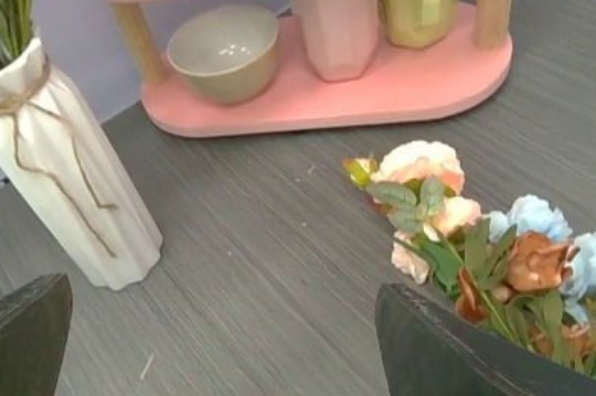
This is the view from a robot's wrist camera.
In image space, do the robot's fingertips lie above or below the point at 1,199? Below.
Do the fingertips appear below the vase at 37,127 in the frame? Yes.
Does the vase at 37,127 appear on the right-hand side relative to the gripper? No.
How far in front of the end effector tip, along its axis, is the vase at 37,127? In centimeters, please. 22.9 cm.
